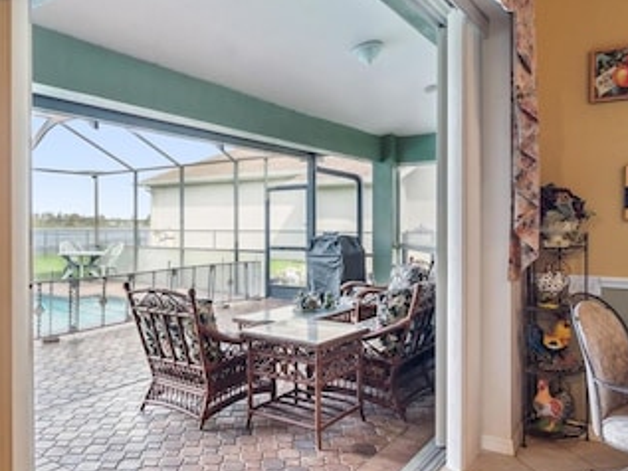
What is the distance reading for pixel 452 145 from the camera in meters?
2.73

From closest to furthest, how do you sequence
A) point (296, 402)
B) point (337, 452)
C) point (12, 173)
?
point (12, 173)
point (337, 452)
point (296, 402)

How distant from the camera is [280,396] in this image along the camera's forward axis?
11.7 feet

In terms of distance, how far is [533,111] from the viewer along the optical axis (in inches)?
103

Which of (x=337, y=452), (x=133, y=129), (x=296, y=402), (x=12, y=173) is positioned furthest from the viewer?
(x=133, y=129)

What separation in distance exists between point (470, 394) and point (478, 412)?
0.66 feet

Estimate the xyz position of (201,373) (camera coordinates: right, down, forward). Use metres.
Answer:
(-0.72, 0.85, 3.09)

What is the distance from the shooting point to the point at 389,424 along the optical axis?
3.33m

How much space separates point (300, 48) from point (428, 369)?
2.72 metres

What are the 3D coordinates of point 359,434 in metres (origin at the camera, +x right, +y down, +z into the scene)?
(0.25, 1.21, 3.16)

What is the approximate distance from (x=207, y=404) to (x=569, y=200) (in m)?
2.41

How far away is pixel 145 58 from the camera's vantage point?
3.99 m

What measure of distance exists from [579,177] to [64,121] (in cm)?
465

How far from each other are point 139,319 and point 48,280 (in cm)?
253

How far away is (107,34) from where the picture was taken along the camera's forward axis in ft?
11.4

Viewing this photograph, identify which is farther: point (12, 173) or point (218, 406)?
point (218, 406)

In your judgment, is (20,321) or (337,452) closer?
(20,321)

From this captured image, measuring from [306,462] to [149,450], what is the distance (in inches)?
34.8

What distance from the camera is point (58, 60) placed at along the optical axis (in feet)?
11.1

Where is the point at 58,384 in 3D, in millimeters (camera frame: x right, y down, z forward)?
(-2038, 1182, 3843)

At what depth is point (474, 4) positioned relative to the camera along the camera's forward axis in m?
2.70

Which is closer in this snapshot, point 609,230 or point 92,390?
point 609,230

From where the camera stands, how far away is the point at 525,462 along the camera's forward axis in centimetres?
276
